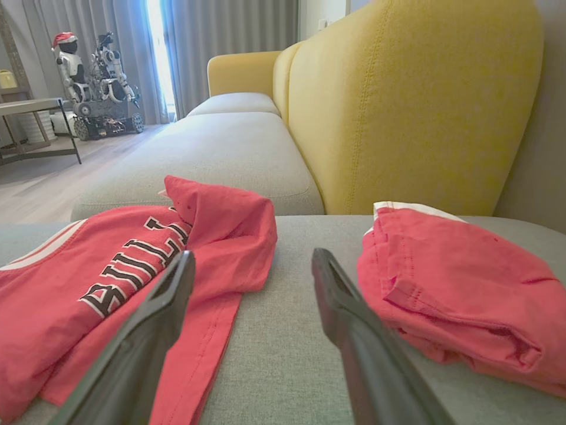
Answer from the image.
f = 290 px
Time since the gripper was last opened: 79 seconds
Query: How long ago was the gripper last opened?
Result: The gripper was last opened 79 seconds ago.
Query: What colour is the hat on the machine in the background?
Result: Red and white
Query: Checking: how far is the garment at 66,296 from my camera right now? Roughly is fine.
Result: The garment at 66,296 has a depth from the camera of 21 centimeters.
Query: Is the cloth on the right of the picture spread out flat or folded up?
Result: It is folded up into a bundle.
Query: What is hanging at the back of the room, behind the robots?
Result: Grey curtains are hanging there.
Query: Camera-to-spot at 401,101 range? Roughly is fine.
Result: Looking through the camera, the spot at 401,101 is about 49 centimeters away.
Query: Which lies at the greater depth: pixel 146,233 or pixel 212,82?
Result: Out of pixel 146,233 and pixel 212,82, the one further from the camera is pixel 212,82.
